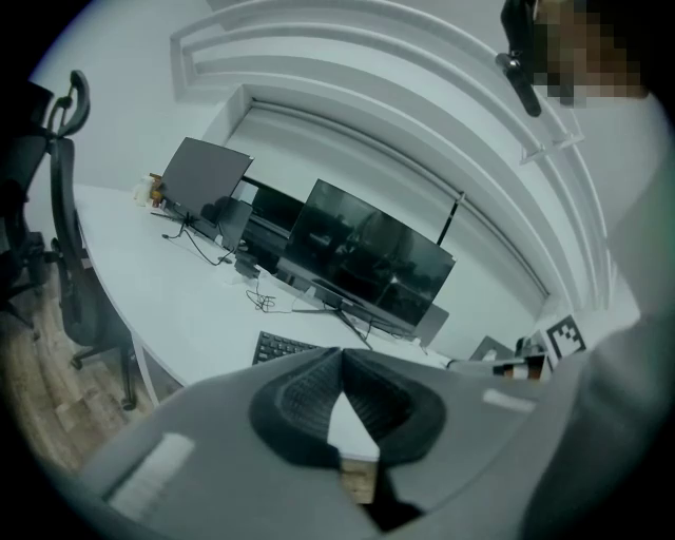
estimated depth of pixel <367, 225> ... 54.6 cm
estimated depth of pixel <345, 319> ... 64.5 cm
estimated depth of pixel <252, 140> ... 89.7 cm
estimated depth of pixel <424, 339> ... 76.2 cm
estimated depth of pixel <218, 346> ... 26.0 cm
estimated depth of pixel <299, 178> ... 94.2 cm
